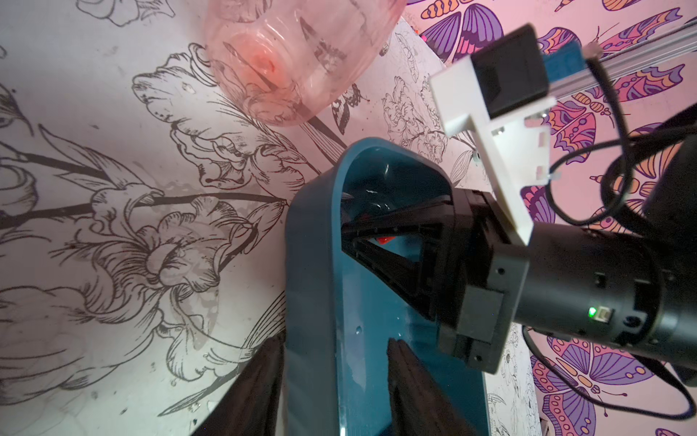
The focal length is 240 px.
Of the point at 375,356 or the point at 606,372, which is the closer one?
the point at 375,356

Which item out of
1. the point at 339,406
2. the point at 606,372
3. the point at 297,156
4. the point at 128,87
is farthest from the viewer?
the point at 606,372

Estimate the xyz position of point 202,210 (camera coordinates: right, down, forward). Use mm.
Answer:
(-74, -2, 134)

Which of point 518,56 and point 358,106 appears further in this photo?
point 358,106

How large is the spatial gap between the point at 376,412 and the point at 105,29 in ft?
0.92

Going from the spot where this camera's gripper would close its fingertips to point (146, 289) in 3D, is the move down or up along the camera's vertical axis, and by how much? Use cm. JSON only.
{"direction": "up", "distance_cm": 1.8}

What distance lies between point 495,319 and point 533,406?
0.67 m

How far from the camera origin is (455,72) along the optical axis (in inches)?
4.38

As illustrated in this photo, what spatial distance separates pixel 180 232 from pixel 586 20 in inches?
26.64

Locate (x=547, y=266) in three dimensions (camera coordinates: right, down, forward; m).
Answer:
(0.104, 0.024, 0.120)

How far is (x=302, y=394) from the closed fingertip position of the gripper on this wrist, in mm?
50

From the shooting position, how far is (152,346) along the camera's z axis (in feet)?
0.37

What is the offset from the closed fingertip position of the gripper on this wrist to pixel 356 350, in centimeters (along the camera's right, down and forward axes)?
(1.4, 4.6, 9.0)

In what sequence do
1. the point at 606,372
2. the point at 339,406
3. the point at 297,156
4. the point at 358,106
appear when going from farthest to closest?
the point at 606,372, the point at 358,106, the point at 297,156, the point at 339,406

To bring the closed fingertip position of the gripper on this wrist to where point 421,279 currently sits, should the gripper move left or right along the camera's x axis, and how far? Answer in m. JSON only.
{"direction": "right", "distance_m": 0.049}

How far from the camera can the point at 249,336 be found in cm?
14.2

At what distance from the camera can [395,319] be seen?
21.7 cm

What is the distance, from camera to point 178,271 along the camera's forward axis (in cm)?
12.3

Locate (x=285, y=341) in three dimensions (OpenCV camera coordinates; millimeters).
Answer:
(-31, 73, 149)

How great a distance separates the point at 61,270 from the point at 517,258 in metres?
0.18

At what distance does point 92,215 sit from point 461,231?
17.3 centimetres

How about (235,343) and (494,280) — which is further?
(235,343)

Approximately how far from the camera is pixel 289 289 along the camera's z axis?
0.15 m

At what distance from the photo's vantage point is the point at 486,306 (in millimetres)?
109

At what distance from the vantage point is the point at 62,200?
0.10 meters

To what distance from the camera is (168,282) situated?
0.393 ft

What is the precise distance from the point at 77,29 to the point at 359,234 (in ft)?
0.56
